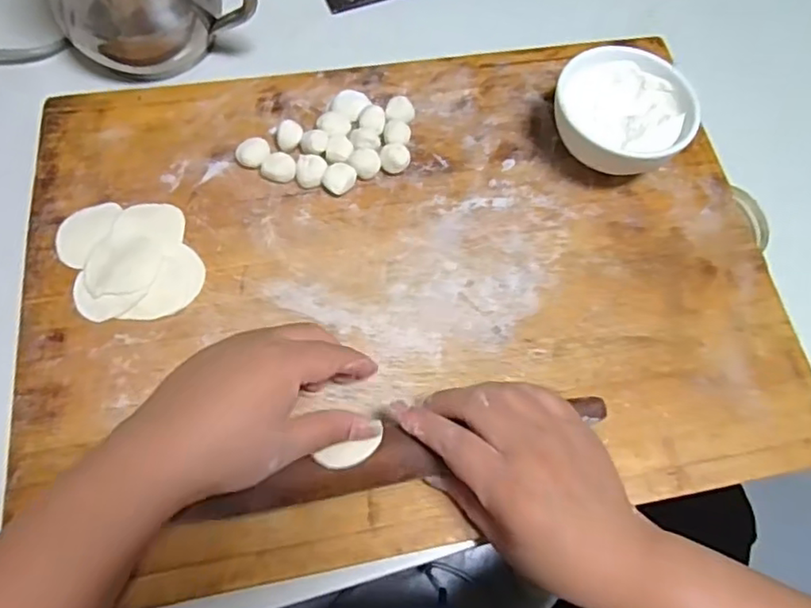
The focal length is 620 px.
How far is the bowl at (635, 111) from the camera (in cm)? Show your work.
Edges: (554, 111), (699, 111)
Physical span ≈ 10.6 cm
Span in pixels = 699 - 554 = 145 px
Depth = focal length · physical span / span in pixels = 620 · 10.6 / 145 = 45.3 cm
